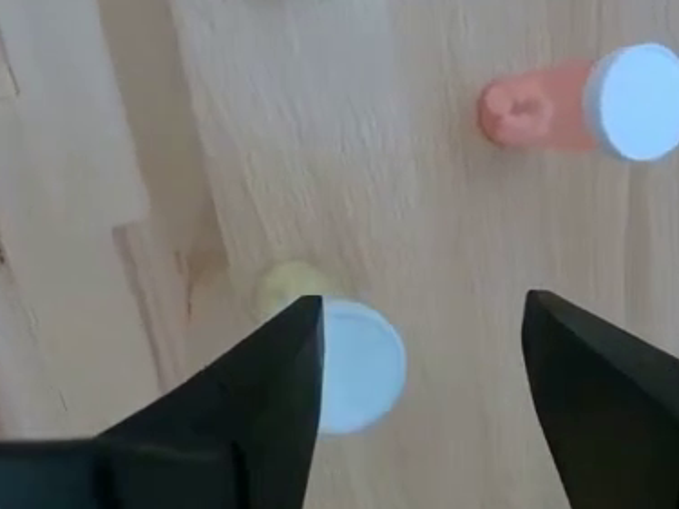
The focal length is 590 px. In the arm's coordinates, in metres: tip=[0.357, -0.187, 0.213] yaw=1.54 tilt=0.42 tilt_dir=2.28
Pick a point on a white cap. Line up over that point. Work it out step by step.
White cap: pixel (357, 364)
Spot straight below the gripper: (328, 262)
Gap right in the picture ≈ -0.010 m (measured parallel to the ground, though from here the point appears right of the landing spot)
Gap up in the picture ≈ -0.011 m
Picture right, in the arm's axes = (cos(yaw), sin(yaw)) = (cos(1.54), sin(1.54)) = (0.031, 1.000)
Picture up, in the arm's axes = (-sin(yaw), cos(yaw)) = (-1.000, 0.031)
Move = gap right * picture right + gap up * picture up = -0.010 * (0.031, 1.000) + (-0.011) * (-1.000, 0.031) = (0.011, -0.010) m
New position = tip + move = (0.357, -0.187) + (0.011, -0.010) = (0.368, -0.197) m
Length of the move = sqrt(0.011^2 + (-0.010)^2) = 0.015 m
Lined up before moving (within 0.02 m)? 0.015 < 0.02, so yes
